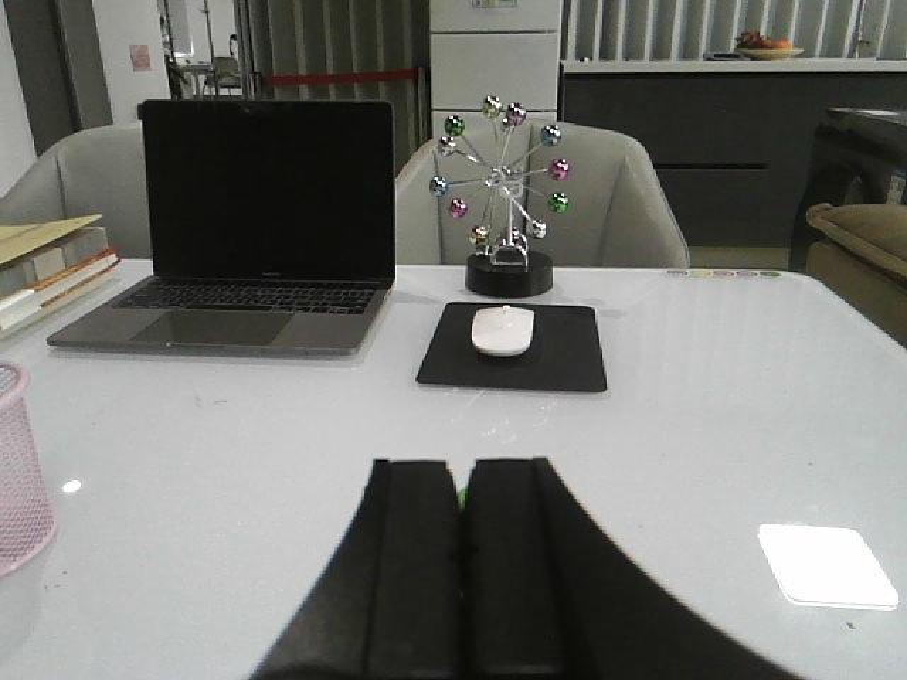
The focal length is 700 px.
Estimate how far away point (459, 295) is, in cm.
81.7
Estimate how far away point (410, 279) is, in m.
0.869
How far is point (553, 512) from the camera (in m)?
0.097
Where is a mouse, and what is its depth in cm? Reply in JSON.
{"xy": [503, 330], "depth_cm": 65.4}
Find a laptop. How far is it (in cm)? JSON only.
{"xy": [243, 234], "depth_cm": 84.1}
